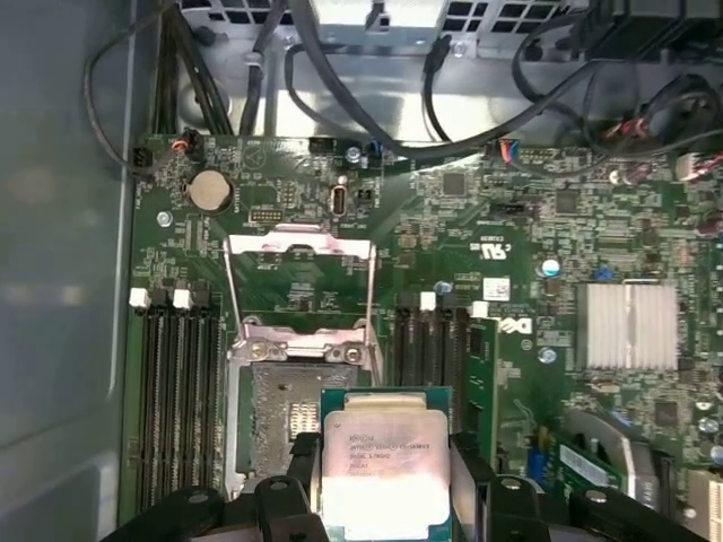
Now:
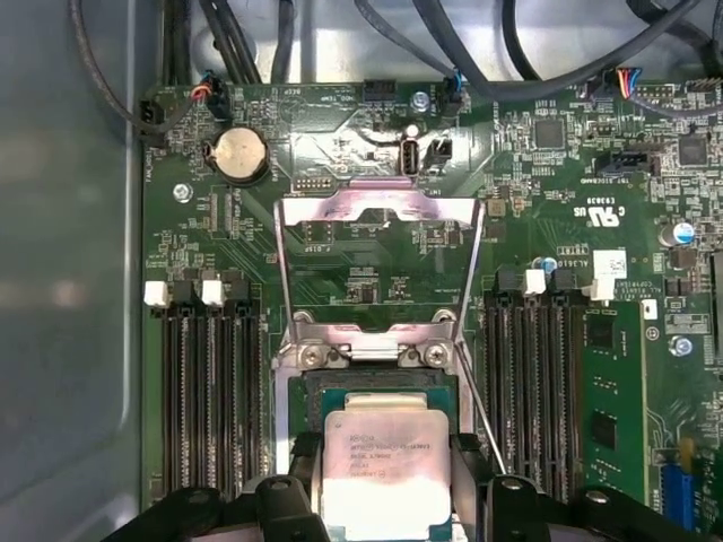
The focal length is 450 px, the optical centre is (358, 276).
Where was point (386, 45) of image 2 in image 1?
[333, 106]
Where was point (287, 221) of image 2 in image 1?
[233, 251]
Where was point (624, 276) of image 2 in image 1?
[507, 298]
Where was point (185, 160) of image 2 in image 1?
[167, 193]
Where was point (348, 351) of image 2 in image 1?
[285, 348]
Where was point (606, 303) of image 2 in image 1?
[479, 320]
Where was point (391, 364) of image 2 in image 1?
[318, 359]
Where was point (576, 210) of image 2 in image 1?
[472, 245]
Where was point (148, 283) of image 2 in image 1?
[133, 289]
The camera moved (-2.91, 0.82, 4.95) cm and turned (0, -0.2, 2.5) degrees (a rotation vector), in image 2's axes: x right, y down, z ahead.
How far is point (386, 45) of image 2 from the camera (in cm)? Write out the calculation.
Same point in image 1: (333, 106)
Lens distortion: small
With the camera's turn undone = (333, 106) rotated by (0, 0.2, -2.5) degrees = (327, 107)
Disparity in y = 107 − 45 = 62 px
Pixels from centre = 107 − 276 = -169 px
Depth = (focal length × move down − pixels from centre × move ahead) ÷ disparity = (450 × 0.82 − (-169) × 4.95) ÷ 62 = (369 − (-836.55)) ÷ 62 = 1205.55 ÷ 62 = 19.4 cm
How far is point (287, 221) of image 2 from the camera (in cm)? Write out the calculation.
Same point in image 1: (233, 251)
Lens distortion: small
With the camera's turn undone = (233, 251) rotated by (0, 0.2, -2.5) degrees = (234, 256)
Disparity in x = 234 − 287 = -53 px
Pixels from centre = 234 − 358 = -124 px
Depth = (focal length × move right − pixels from centre × move ahead) ÷ disparity = (450 × (-2.91) − (-124) × 4.95) ÷ (-53) = (-1309.5 − (-613.8)) ÷ (-53) = -695.7 ÷ (-53) = 13.1 cm
